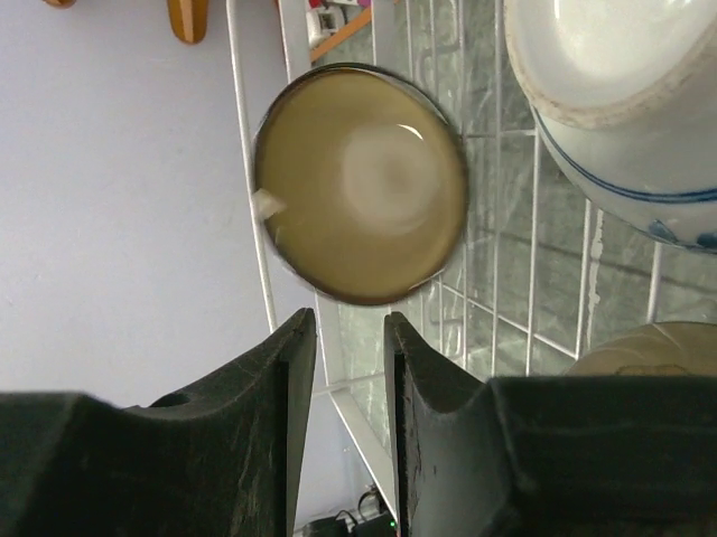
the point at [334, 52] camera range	0.510 m.
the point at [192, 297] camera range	0.676 m.
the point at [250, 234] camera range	0.679 m.
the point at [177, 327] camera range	0.681 m.
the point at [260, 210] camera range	0.199 m.
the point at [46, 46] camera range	0.533 m.
